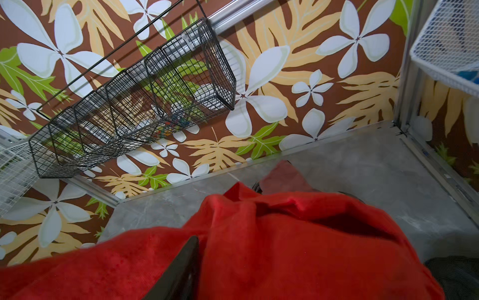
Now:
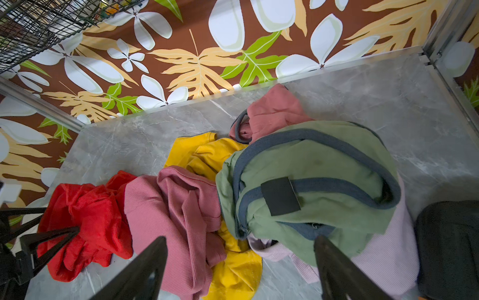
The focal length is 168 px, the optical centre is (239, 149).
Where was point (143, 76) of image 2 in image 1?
[174, 159]
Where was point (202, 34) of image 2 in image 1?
[221, 129]
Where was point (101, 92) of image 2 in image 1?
[139, 173]
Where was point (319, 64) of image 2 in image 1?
[313, 138]
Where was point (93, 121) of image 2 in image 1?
[127, 196]
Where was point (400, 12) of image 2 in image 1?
[364, 102]
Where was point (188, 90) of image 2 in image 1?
[209, 165]
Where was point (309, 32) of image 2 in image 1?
[300, 119]
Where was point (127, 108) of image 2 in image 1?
[158, 183]
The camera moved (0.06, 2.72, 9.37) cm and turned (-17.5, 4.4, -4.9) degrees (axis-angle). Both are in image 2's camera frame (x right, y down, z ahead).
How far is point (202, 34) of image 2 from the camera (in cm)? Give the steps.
Same point in image 1: (221, 129)
Lens distortion: small, but non-square pixels can throw off triangulation
Estimated depth ≈ 39.3 cm
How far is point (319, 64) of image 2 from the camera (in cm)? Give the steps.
Same point in image 1: (313, 138)
Lens distortion: small, but non-square pixels can throw off triangulation
Estimated depth ≈ 43.4 cm
